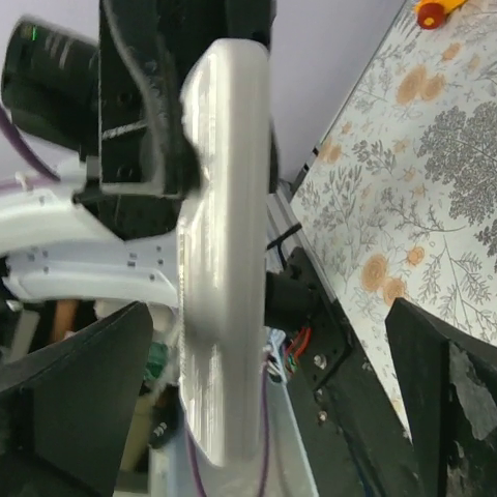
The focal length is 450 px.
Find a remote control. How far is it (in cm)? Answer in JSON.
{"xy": [226, 237], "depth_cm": 12.3}
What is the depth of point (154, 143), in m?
0.137
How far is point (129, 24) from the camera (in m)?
0.162
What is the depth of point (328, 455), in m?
0.420
